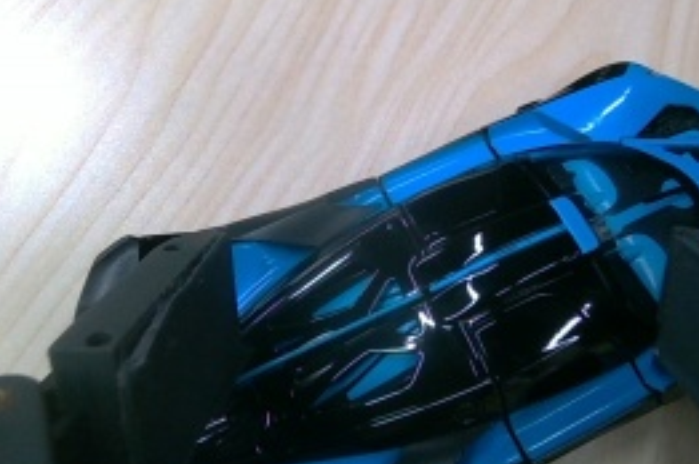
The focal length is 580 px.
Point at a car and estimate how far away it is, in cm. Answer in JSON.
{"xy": [449, 289], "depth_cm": 9.3}
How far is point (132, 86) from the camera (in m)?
0.17
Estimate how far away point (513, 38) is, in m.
0.17
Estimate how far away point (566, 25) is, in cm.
17.0
